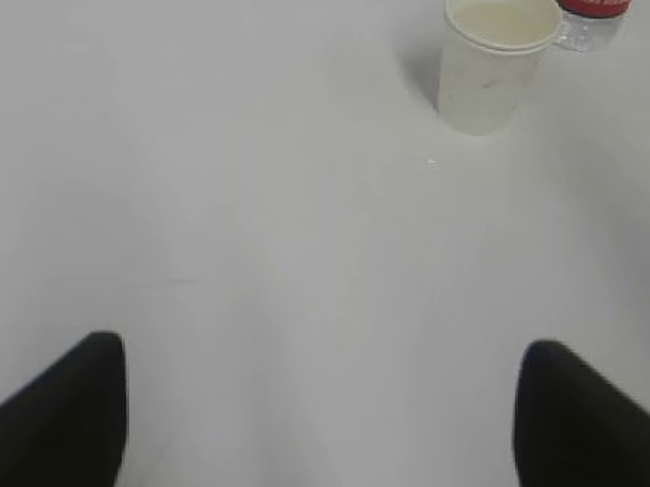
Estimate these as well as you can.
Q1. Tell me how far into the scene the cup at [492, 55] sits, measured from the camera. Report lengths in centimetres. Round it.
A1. 41

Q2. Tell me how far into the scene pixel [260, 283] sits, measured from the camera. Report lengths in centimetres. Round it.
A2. 41

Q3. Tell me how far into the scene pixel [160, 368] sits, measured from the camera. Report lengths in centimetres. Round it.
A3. 37

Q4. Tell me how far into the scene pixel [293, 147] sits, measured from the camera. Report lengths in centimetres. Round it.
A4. 47

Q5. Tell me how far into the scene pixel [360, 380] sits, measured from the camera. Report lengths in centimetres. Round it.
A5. 37

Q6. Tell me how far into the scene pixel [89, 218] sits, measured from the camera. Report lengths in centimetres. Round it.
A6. 43

